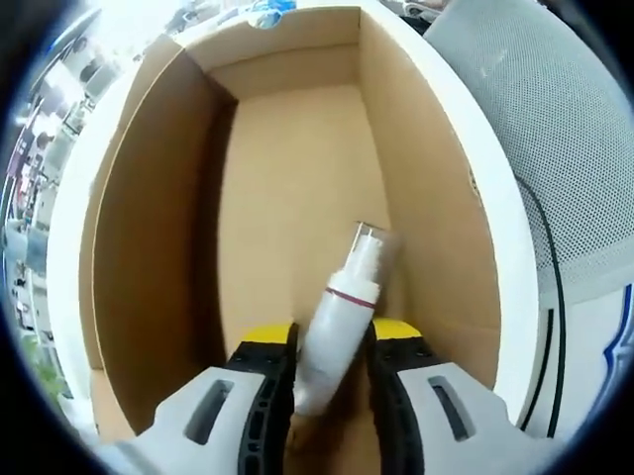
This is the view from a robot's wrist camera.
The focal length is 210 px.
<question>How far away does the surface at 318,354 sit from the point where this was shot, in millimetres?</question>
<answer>about 93 millimetres</answer>
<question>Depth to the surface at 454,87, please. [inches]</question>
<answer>about 7 inches</answer>
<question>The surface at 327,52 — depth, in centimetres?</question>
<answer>about 14 centimetres</answer>
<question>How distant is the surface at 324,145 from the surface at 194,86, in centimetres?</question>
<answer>about 13 centimetres</answer>
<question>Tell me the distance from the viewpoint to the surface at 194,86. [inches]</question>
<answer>about 5 inches</answer>
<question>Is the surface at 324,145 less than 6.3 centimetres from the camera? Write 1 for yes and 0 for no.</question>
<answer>0</answer>
